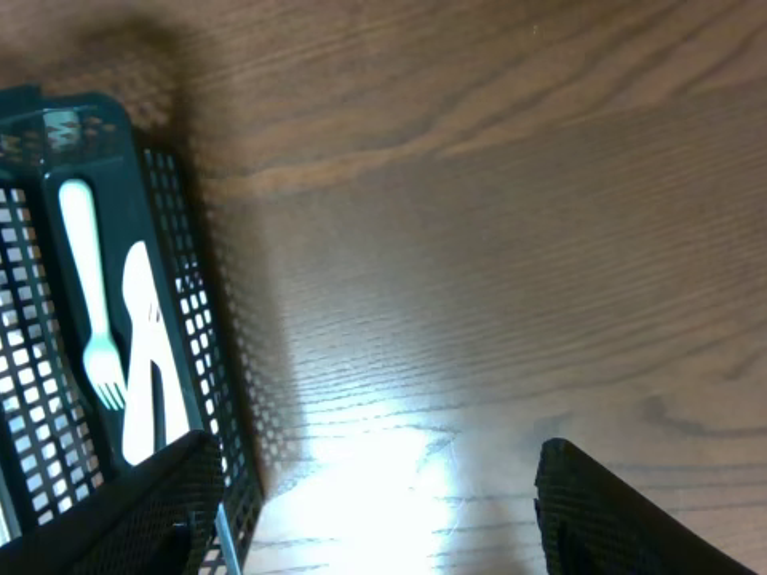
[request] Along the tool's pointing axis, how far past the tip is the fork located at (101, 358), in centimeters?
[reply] 22.1
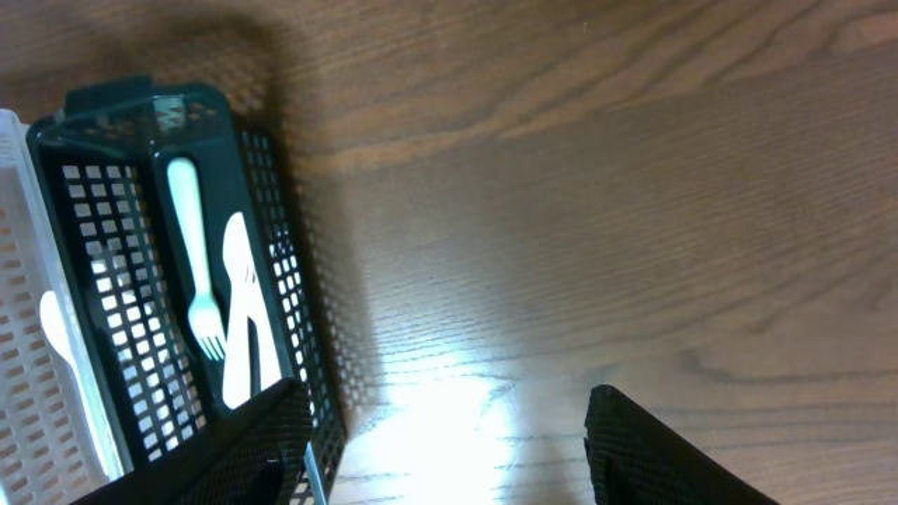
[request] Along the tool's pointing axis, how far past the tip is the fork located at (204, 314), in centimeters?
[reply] 22.1
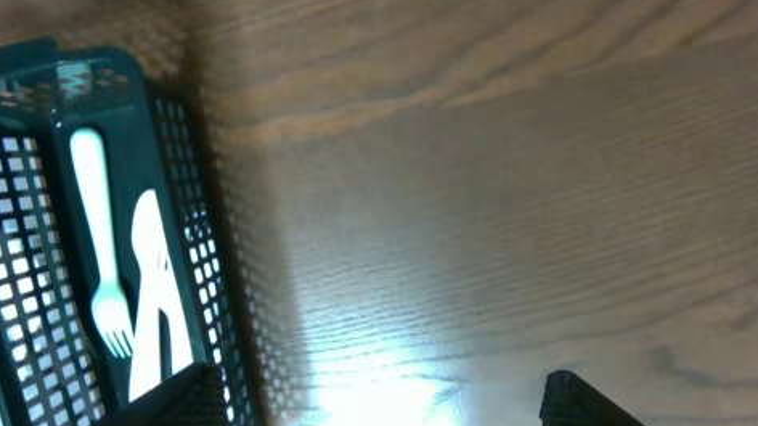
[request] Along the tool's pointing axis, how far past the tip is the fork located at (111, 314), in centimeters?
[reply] 21.8
